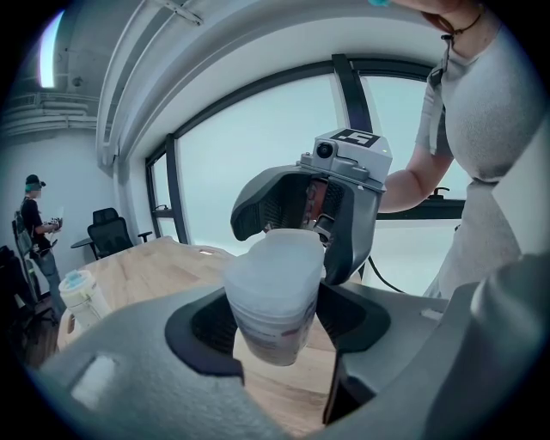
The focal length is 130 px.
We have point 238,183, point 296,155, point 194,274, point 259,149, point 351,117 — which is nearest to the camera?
point 194,274

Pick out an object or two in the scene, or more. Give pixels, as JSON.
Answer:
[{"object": "tub", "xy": [79, 292]}, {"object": "container", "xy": [273, 301]}]

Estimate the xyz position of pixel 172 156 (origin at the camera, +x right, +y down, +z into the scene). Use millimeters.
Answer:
(-1144, -645, 1116)

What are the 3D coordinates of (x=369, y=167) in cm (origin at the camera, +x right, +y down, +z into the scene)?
(9.5, -5.0, 11.3)

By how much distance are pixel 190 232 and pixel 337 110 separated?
1709 mm

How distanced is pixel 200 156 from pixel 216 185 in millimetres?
347

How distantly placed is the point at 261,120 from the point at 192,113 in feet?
2.247

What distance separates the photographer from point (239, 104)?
2.564 feet

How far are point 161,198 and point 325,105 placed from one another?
7.085 feet

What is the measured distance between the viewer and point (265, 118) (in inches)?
29.15

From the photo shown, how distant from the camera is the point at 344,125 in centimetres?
57.6

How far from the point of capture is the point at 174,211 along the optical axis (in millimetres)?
1206

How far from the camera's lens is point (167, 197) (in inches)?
54.87

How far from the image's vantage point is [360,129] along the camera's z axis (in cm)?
47.5

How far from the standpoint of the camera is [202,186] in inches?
42.42

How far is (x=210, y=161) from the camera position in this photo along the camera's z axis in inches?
38.86

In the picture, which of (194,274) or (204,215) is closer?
(194,274)

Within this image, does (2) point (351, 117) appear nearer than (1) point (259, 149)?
Yes
